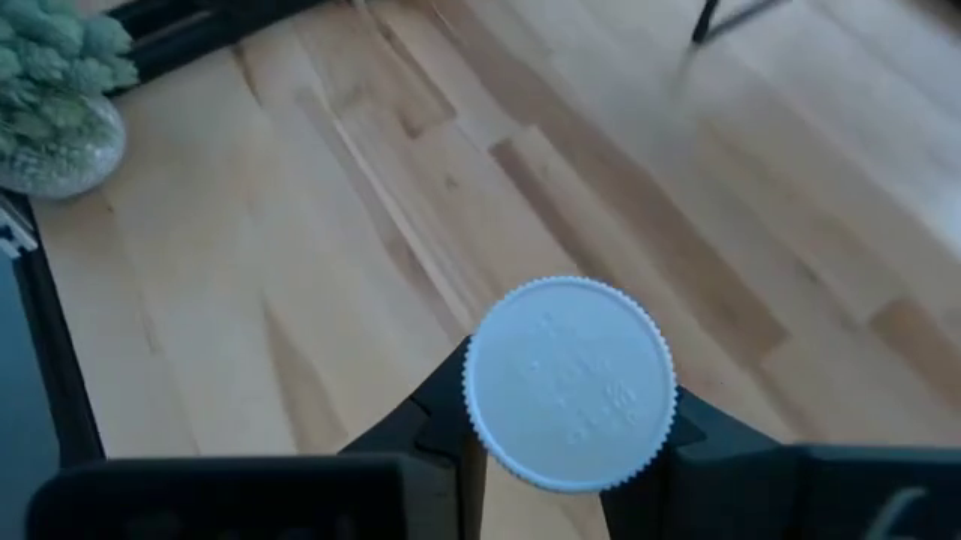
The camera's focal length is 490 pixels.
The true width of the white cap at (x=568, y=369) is 26 mm.
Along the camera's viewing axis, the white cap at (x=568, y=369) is 61 mm out.
